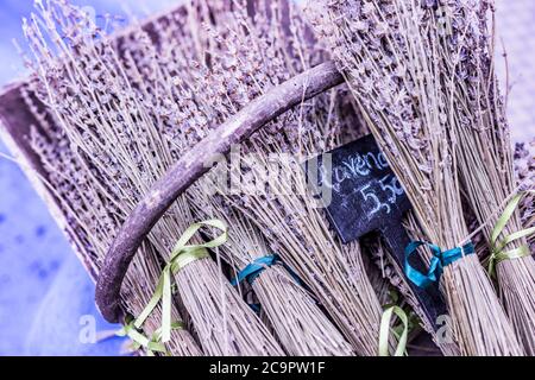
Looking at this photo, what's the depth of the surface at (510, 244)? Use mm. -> Approx. 839mm.
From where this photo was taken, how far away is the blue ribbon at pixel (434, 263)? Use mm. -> Approx. 829mm.
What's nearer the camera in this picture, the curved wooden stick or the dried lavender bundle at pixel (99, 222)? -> The curved wooden stick.
